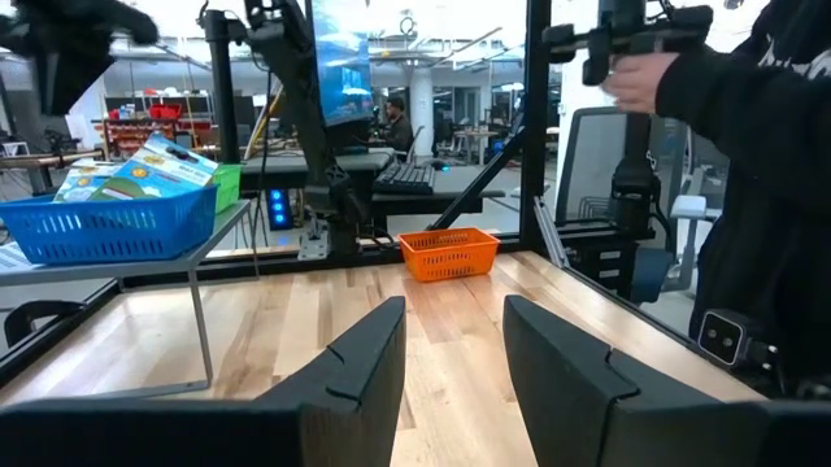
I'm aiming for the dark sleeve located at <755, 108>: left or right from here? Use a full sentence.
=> The dark sleeve located at <755, 108> is positioned to the gripper's right.
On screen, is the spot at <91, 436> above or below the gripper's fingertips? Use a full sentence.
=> In the 2D image, the spot at <91, 436> is below the gripper's fingertips.
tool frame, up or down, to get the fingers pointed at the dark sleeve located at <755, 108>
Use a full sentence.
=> In the end effector's frame, pointing straight at the dark sleeve located at <755, 108> requires the gripper to move up.
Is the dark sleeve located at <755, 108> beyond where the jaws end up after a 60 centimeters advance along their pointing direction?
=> Nope.
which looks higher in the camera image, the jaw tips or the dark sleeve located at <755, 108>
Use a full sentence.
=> The dark sleeve located at <755, 108> is higher in the camera image.
